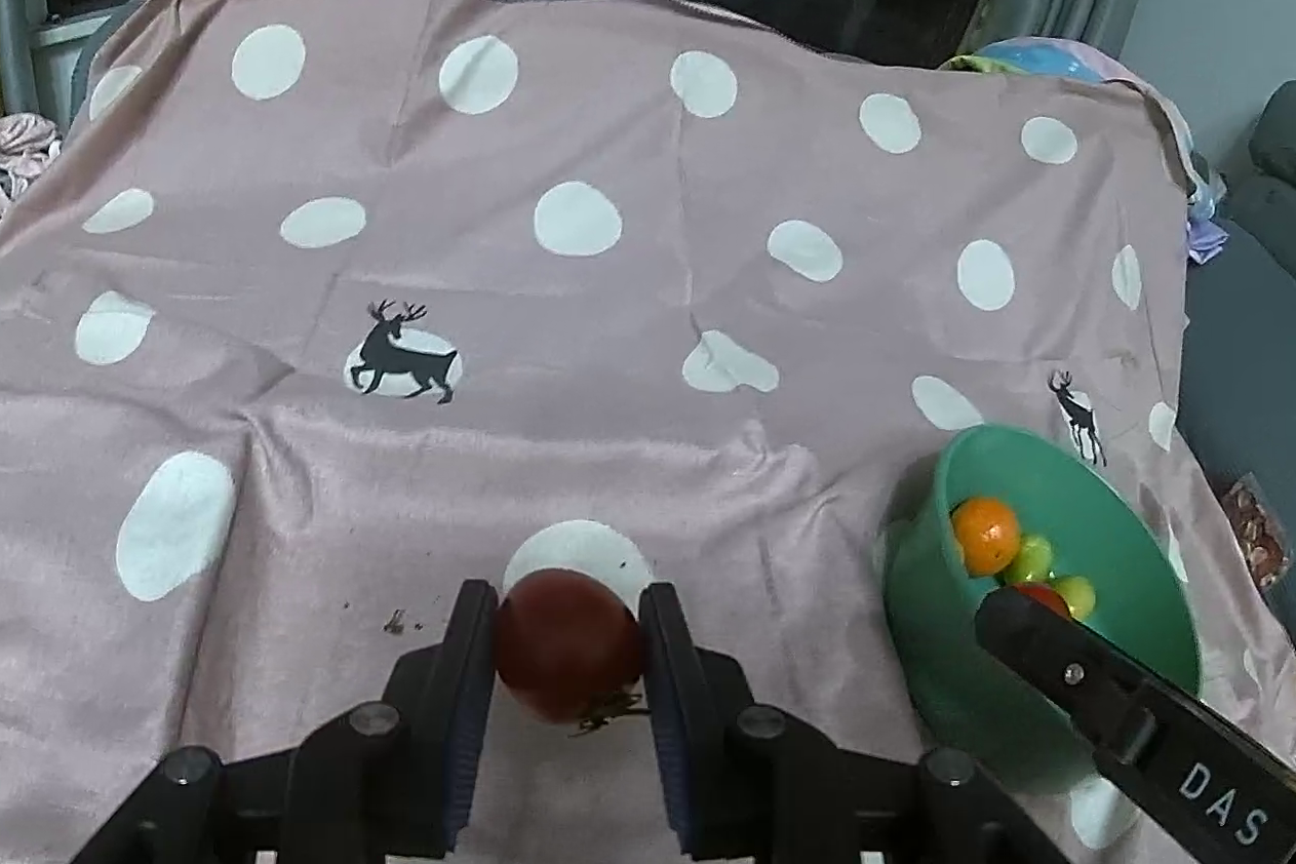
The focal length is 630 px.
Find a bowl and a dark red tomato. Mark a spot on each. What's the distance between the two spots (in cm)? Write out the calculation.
Bowl: pixel (975, 705), depth ≈ 19.9 cm
Dark red tomato: pixel (564, 640), depth ≈ 10.7 cm
Difference across the image ≈ 17.6 cm
Depth difference = 19.9 - 10.7 = 9.2 cm
Straight-line distance = sqrt(difference across the image^2 + depth difference^2) = sqrt(17.6^2 + 9.2^2) = 19.9 cm
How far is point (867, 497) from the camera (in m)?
0.302
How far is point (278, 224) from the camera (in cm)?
43.1
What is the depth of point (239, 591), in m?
0.226
